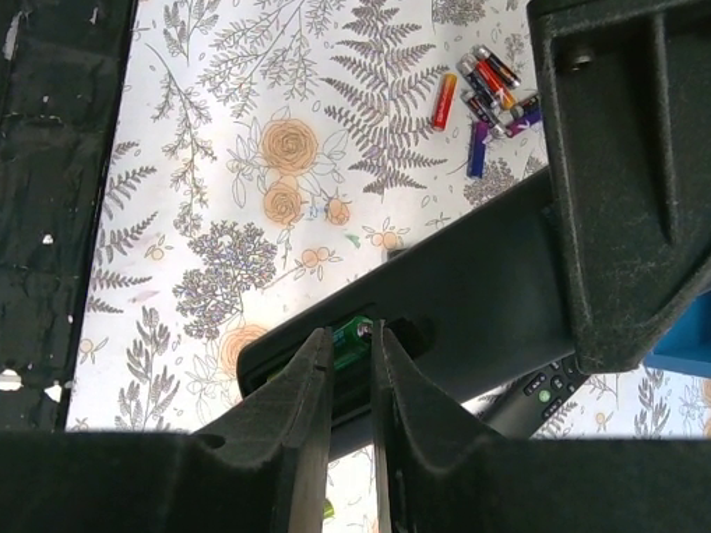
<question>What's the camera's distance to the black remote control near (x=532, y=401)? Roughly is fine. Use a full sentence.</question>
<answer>The camera sees the black remote control near (x=532, y=401) at a depth of 42cm.</answer>
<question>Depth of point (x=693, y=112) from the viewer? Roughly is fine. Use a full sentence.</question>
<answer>Relative to the camera, point (x=693, y=112) sits at a depth of 12cm.</answer>
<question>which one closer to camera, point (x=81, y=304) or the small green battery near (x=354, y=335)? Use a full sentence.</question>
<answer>Of point (x=81, y=304) and the small green battery near (x=354, y=335), the one in front from the camera's view is the small green battery near (x=354, y=335).</answer>
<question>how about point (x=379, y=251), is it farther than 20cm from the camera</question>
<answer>Yes</answer>
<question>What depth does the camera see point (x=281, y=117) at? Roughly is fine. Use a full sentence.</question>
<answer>From the look of it, point (x=281, y=117) is 39cm from the camera.</answer>
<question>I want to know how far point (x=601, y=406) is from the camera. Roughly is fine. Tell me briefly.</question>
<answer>In camera coordinates, point (x=601, y=406) has a depth of 45cm.</answer>
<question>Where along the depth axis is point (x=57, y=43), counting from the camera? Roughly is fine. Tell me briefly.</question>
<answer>The depth at point (x=57, y=43) is 35cm.</answer>
